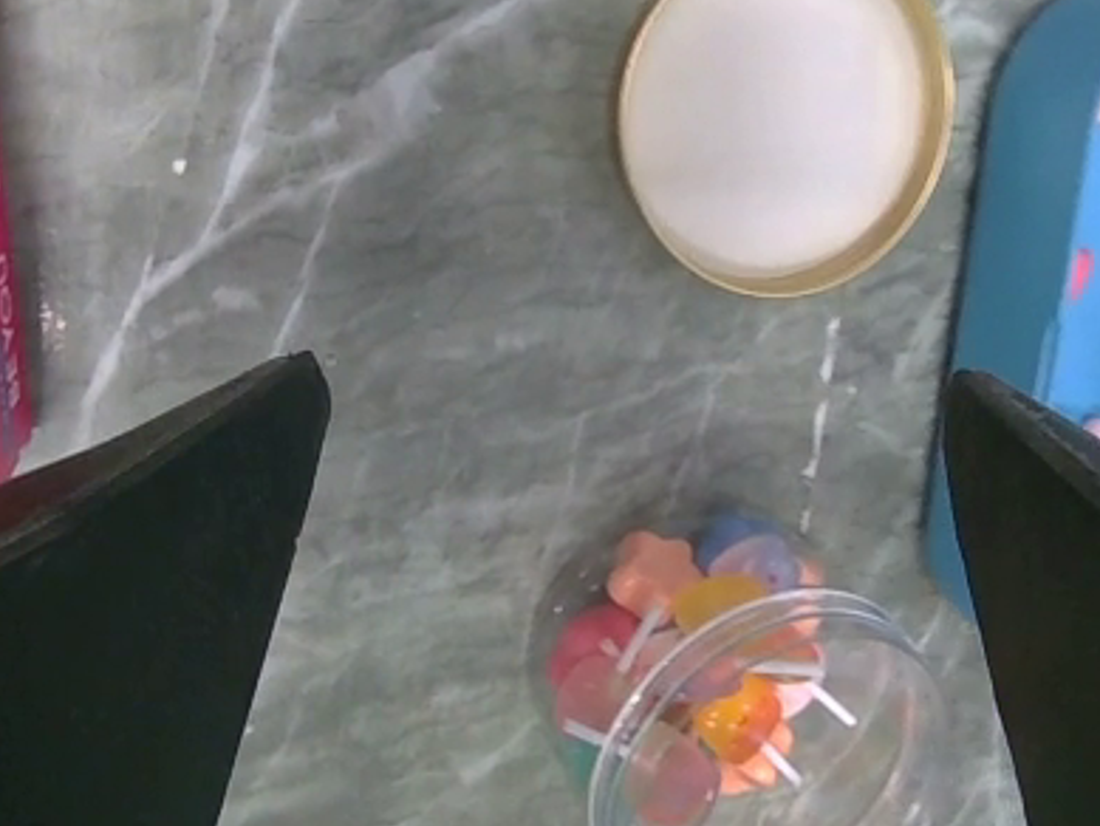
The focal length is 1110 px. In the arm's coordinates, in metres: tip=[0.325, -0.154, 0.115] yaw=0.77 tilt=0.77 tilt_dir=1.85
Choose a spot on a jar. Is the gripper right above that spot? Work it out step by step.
Jar: at (742, 714)
Going straight down, the gripper lands at: (452, 239)
Error right in the image ≈ 0.060 m
Error up in the image ≈ -0.118 m
Image right, in the arm's axes = (cos(yaw), sin(yaw)) = (cos(0.77), sin(0.77)) = (0.718, 0.696)
Image up, in the arm's axes = (-sin(yaw), cos(yaw)) = (-0.696, 0.718)
Move = error right * image right + error up * image up = 0.060 * (0.718, 0.696) + (-0.118) * (-0.696, 0.718) = (0.125, -0.043) m
Target = tip + move = (0.325, -0.154) + (0.125, -0.043) = (0.450, -0.197) m
Distance to move = sqrt(0.125^2 + (-0.043)^2) = 0.132 m
Lined up (within 0.02 m)? 0.132 >= 0.02, so no
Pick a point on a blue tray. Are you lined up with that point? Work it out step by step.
Blue tray: at (1067, 185)
Going straight down, the gripper lands at: (452, 239)
Error right in the image ≈ 0.132 m
Error up in the image ≈ 0.010 m
Image right, in the arm's axes = (cos(yaw), sin(yaw)) = (cos(0.77), sin(0.77)) = (0.718, 0.696)
Image up, in the arm's axes = (-sin(yaw), cos(yaw)) = (-0.696, 0.718)
Move = error right * image right + error up * image up = 0.132 * (0.718, 0.696) + 0.010 * (-0.696, 0.718) = (0.088, 0.099) m
Target = tip + move = (0.325, -0.154) + (0.088, 0.099) = (0.413, -0.055) m
Distance to move = sqrt(0.088^2 + 0.099^2) = 0.132 m
Lined up (within 0.02 m)? 0.132 >= 0.02, so no
